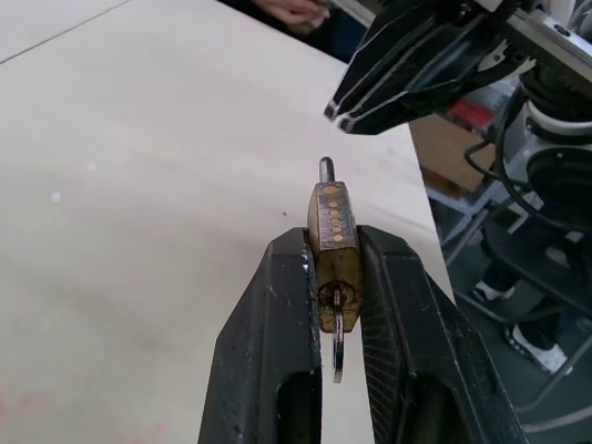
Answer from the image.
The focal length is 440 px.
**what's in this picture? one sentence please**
a black gripper holds a brass padlock above a white table, with another robot gripper at the upper right and someone's hands and sneakers partly visible in the background.

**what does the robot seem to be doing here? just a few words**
holding up a padlock

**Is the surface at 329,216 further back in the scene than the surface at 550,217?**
no

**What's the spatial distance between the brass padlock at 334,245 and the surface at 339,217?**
1.0 cm

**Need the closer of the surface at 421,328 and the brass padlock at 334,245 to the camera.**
the surface at 421,328

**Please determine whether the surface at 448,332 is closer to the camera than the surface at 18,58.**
yes

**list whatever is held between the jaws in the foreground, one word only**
padlock

